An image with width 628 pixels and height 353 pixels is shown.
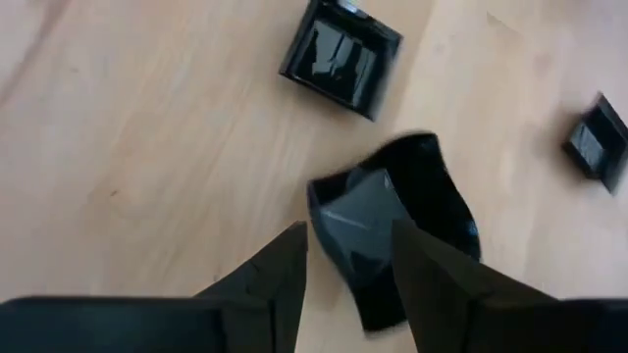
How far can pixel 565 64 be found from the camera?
27.5cm

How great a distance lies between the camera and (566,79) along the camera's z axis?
0.274m

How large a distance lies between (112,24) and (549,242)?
12.99 inches

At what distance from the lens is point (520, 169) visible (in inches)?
9.71

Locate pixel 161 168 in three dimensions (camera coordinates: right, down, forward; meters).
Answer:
(-0.078, -0.005, 0.160)

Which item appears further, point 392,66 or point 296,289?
point 392,66

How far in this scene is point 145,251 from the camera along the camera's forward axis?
0.155 m

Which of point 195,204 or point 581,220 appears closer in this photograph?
point 195,204

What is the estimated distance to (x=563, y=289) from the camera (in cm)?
25.2

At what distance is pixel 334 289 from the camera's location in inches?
7.36

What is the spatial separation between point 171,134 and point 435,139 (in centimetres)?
14.3

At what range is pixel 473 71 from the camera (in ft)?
0.779

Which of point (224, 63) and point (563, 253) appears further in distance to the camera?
point (563, 253)

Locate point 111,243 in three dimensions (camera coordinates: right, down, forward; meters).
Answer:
(-0.097, 0.031, 0.150)

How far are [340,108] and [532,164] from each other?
0.170 m

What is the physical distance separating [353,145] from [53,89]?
6.15 inches

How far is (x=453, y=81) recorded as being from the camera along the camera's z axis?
230 millimetres

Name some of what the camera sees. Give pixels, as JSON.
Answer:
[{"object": "wavy plate", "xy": [360, 218]}]
